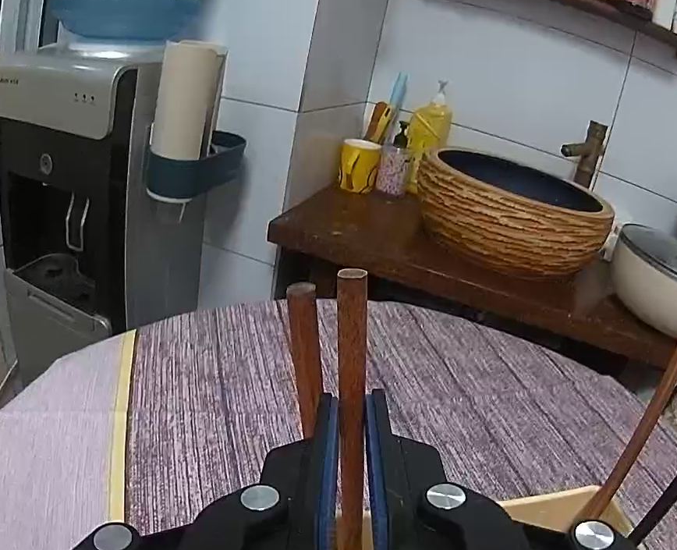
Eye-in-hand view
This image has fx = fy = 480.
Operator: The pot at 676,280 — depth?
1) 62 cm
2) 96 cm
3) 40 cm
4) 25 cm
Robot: 1
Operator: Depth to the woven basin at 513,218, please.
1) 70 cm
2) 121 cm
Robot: 1
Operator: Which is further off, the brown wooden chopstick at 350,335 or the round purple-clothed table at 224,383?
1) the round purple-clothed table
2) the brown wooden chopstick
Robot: 1
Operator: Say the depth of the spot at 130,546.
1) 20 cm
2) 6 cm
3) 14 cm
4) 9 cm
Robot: 2
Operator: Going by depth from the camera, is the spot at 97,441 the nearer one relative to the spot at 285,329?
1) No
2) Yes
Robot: 2
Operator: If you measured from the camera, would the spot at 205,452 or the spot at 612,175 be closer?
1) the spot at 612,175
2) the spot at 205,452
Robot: 2
